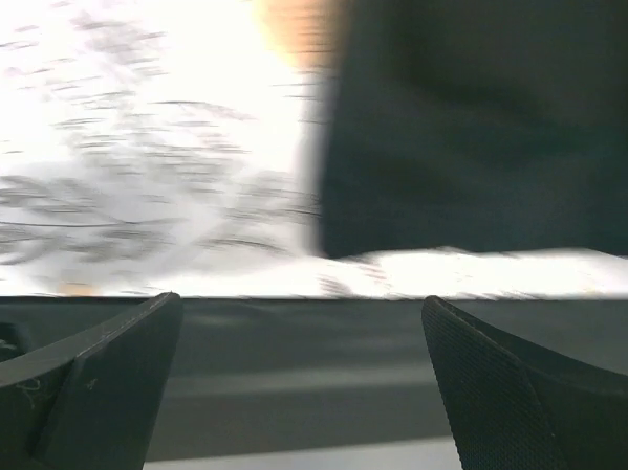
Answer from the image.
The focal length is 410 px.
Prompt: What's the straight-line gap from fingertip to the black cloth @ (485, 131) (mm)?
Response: 90

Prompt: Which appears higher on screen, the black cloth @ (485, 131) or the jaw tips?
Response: the black cloth @ (485, 131)

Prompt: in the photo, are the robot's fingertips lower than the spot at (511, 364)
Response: no

